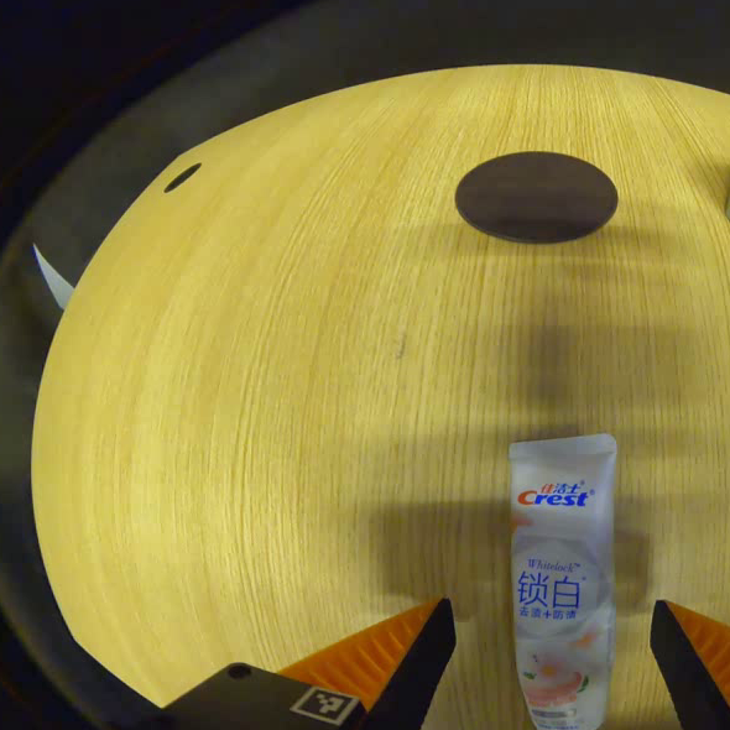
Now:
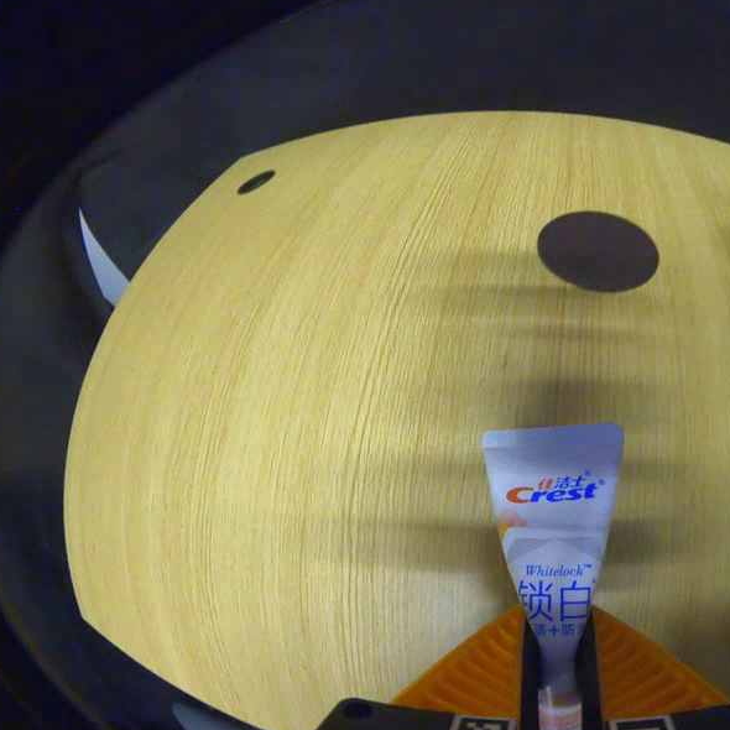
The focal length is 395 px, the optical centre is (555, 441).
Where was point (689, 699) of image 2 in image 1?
on the gripper
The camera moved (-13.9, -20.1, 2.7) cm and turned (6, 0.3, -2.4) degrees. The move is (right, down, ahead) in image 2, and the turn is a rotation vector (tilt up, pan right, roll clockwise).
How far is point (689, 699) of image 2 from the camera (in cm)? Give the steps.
Match in image 1: it moves with the camera, so can't triangulate
Estimated depth: about 6.8 cm
